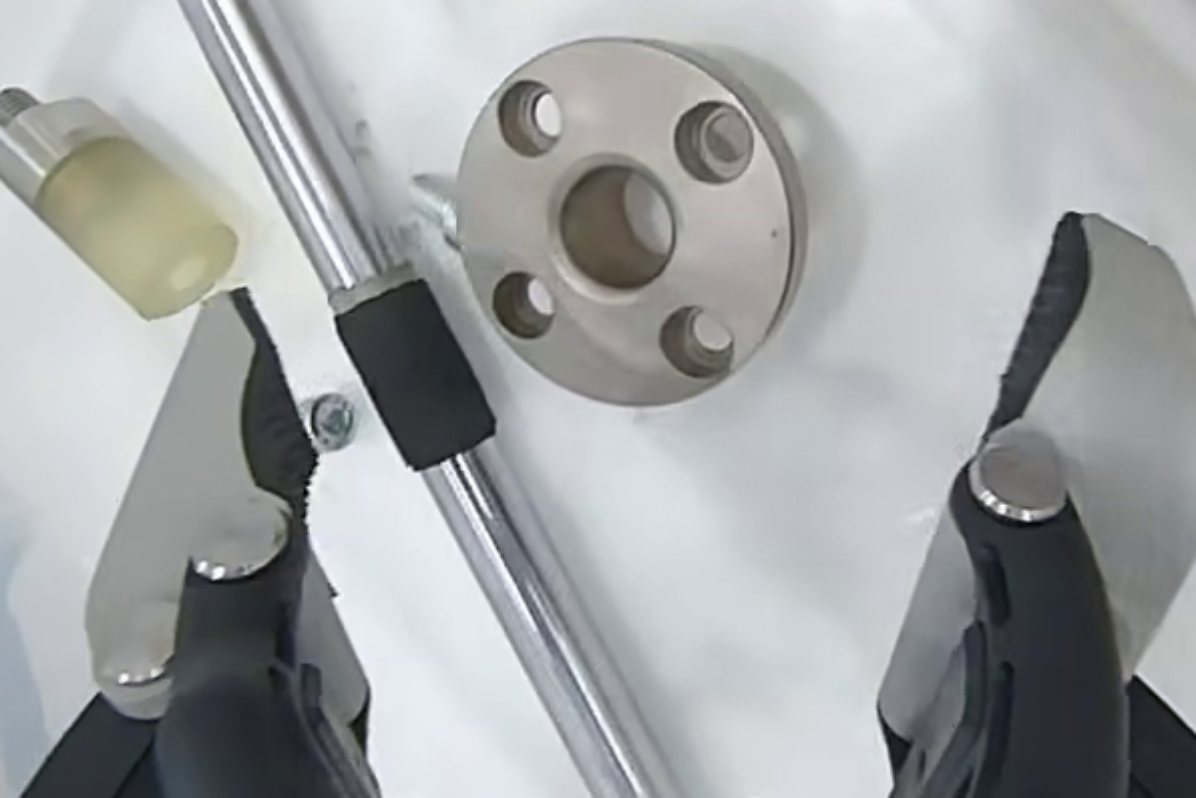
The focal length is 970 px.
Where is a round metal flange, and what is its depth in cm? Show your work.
Position in the image: (632, 222)
Edges: (629, 41), (629, 405)
Apparent span = 405 - 41 = 364 px
Physical span: about 5.9 cm
Distance = focal length * physical span / apparent span = 970 * 5.9 / 364 = 15.7 cm
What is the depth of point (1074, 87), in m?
0.142
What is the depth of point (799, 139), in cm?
15.9
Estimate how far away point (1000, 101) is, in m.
0.146
